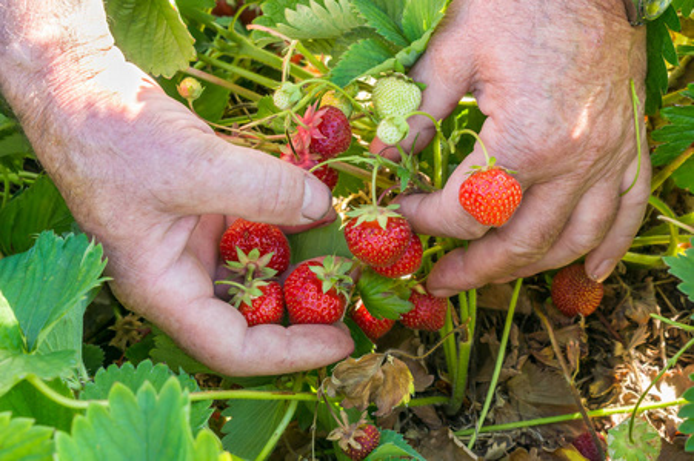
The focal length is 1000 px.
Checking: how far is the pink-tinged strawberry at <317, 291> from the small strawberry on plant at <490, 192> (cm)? 7.4 centimetres
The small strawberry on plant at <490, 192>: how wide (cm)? 2.0 centimetres
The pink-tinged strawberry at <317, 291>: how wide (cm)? 2.4 centimetres
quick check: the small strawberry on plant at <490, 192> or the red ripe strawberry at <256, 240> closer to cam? The small strawberry on plant
